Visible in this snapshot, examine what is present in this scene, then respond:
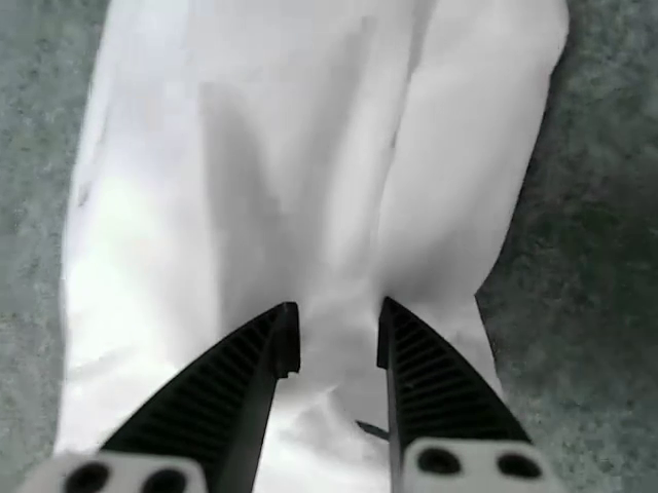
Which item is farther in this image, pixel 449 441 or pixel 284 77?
pixel 284 77

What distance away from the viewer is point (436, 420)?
0.093 meters

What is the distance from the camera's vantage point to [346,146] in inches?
5.25

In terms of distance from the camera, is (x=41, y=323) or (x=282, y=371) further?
(x=41, y=323)

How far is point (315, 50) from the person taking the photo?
12.8 centimetres

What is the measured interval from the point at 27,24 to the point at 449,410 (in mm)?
171

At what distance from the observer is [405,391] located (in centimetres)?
10.1

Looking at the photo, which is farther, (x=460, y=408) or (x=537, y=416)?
(x=537, y=416)

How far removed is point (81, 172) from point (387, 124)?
0.329ft

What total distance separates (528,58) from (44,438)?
21.7cm

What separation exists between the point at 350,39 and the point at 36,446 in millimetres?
195

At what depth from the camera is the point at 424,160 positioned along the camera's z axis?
5.11 inches

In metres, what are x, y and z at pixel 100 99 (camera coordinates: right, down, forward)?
(-0.068, -0.044, 0.148)

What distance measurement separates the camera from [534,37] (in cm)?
11.8

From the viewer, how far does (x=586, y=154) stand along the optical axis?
0.118 m

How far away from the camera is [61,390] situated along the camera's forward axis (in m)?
0.182

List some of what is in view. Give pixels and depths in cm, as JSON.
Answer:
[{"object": "shirt", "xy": [307, 185], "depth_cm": 13.8}]

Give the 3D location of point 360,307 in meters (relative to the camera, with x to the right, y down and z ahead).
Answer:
(0.013, 0.021, 0.141)
